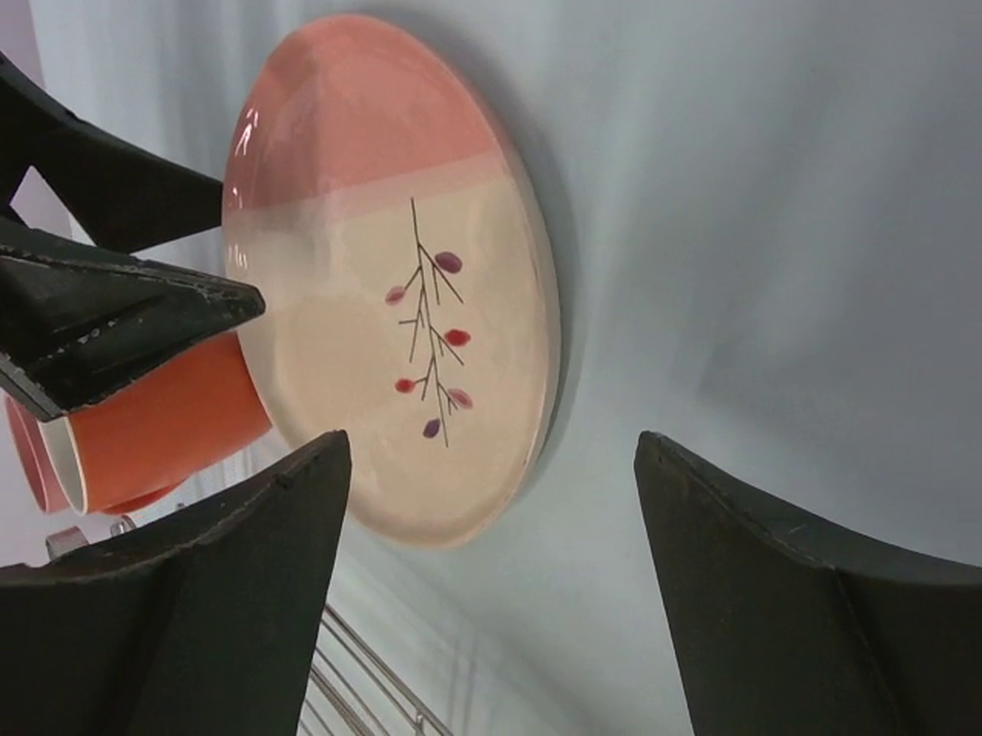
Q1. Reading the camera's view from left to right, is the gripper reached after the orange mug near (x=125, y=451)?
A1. yes

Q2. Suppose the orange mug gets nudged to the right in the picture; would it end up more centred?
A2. yes

